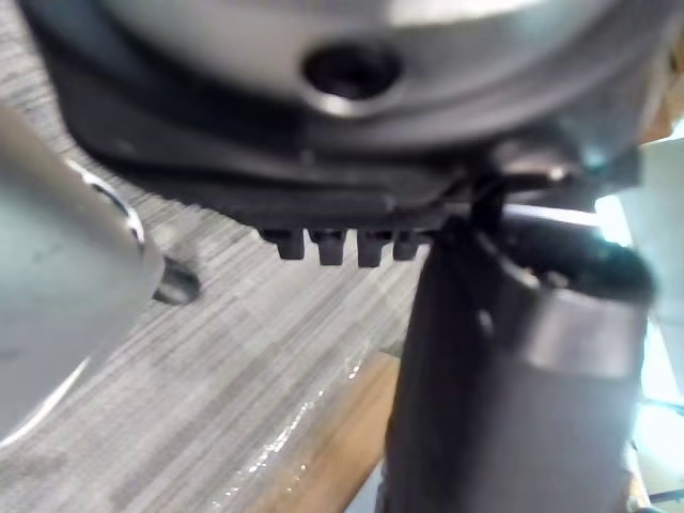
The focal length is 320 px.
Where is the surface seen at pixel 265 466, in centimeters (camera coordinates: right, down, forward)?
(-19.4, 40.8, 67.7)

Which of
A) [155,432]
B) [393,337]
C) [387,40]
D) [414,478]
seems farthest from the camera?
[393,337]

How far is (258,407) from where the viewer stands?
0.688m

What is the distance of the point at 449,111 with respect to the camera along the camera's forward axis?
0.133 feet

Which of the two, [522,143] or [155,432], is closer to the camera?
[522,143]

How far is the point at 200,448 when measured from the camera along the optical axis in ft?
2.051

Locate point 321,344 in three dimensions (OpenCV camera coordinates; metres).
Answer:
(-0.086, 0.170, 0.765)

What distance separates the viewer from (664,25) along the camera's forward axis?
1.46 inches

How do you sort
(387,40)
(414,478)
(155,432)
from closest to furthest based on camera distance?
(387,40) < (414,478) < (155,432)

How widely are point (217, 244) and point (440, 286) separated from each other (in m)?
0.627

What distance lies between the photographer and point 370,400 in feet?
2.167

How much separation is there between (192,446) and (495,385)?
2.412 ft

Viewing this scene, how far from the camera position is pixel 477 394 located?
0.154 feet

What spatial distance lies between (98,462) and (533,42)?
30.02 inches

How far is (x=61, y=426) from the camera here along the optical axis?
1.657 feet

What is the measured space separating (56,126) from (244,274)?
36.0 cm

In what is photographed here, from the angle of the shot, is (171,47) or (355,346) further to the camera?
(355,346)

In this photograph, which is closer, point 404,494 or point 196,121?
point 196,121

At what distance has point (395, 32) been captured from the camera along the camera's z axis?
3.5cm

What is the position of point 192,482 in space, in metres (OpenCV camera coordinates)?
(-0.321, 0.408, 0.623)

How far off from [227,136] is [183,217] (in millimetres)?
615

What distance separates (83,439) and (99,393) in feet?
0.259

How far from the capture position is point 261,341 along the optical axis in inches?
26.72
